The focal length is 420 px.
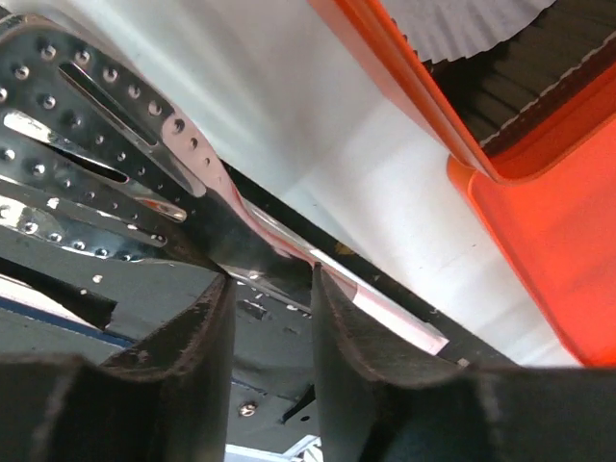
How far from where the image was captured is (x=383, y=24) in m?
0.076

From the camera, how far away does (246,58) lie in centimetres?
13.1

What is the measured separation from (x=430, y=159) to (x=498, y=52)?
0.053m

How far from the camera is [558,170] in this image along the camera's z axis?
0.664 ft

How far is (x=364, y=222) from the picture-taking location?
7.46 inches

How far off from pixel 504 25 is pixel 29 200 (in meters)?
0.147

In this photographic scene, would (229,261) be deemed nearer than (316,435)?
Yes

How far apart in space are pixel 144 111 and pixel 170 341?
6.6cm

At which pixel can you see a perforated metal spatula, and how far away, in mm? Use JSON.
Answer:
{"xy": [50, 144], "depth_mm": 103}

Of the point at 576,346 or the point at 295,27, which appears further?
the point at 576,346

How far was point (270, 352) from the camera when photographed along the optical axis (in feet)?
0.742

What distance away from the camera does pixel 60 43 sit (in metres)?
0.095

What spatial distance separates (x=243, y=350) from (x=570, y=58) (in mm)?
183

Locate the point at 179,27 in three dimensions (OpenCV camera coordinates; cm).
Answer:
(-3.8, -6.0, 11.9)

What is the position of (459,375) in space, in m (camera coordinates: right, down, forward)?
(0.012, 0.012, 0.035)

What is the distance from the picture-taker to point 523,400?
33 millimetres

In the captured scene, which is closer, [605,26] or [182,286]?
[605,26]

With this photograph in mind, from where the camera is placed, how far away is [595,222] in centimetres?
23.7
